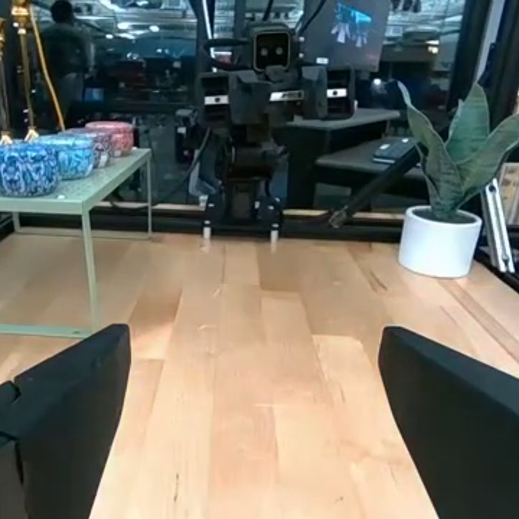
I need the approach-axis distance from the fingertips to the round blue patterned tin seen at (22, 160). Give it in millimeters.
313
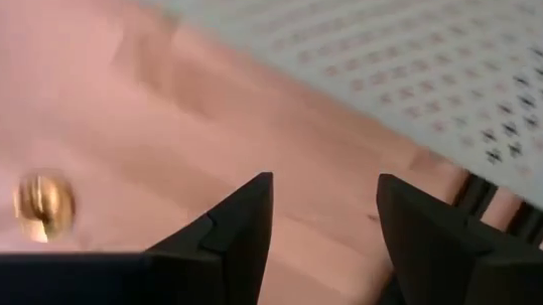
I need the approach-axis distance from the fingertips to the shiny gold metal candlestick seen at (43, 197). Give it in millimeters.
200
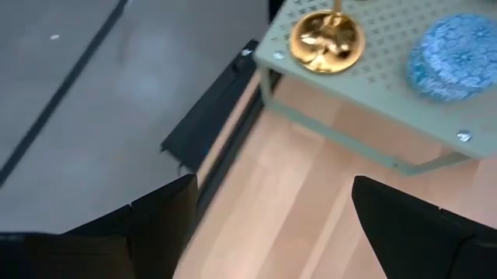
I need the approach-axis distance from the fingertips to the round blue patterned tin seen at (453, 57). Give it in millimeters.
94
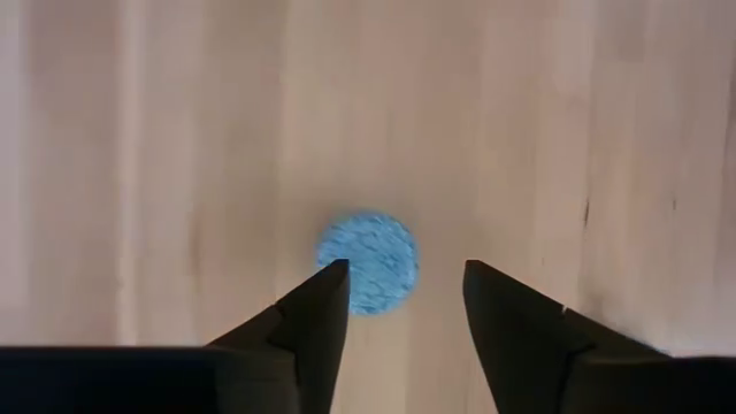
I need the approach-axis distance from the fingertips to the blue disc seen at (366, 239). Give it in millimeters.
102
